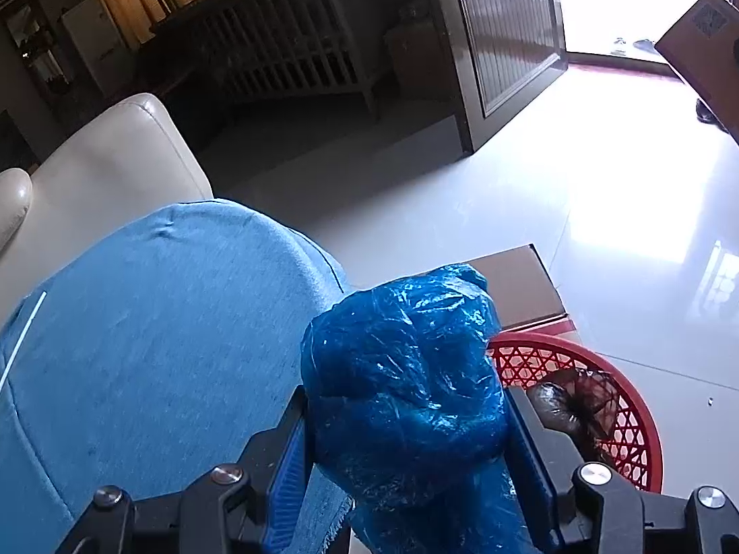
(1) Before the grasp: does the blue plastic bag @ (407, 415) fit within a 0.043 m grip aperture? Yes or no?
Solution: no
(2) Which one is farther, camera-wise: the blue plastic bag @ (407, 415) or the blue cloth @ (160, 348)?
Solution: Farther: the blue cloth
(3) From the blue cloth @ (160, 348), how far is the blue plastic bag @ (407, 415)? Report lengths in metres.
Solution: roughly 0.437 m
